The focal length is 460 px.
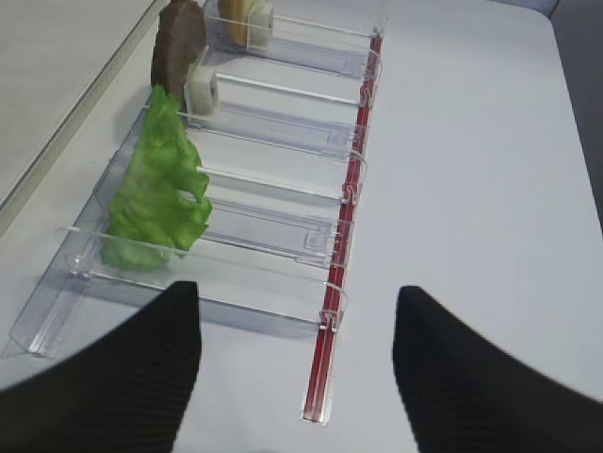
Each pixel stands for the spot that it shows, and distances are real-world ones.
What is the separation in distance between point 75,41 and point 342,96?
10.23 inches

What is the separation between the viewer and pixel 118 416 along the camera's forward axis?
0.071 metres

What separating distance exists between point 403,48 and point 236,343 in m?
0.361

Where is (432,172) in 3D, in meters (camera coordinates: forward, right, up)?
(0.391, 0.109, 0.034)

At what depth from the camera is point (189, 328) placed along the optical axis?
0.110 metres

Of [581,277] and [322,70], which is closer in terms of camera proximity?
[581,277]

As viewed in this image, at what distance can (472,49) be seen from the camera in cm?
50.5

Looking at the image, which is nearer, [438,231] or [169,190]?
[169,190]

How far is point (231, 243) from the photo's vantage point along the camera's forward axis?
33.1cm

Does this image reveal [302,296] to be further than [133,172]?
Yes

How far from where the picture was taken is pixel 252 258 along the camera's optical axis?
0.326 m

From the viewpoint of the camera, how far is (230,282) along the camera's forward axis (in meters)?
0.313

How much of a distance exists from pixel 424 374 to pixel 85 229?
27.8 cm

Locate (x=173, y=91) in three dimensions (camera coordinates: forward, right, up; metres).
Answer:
(0.338, -0.095, 0.089)

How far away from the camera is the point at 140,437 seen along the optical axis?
3.21 inches

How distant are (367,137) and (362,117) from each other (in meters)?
0.026

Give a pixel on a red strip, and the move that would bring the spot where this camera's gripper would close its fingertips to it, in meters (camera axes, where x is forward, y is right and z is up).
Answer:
(344, 217), offset (0.231, 0.032, 0.021)

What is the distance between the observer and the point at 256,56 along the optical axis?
0.462 m
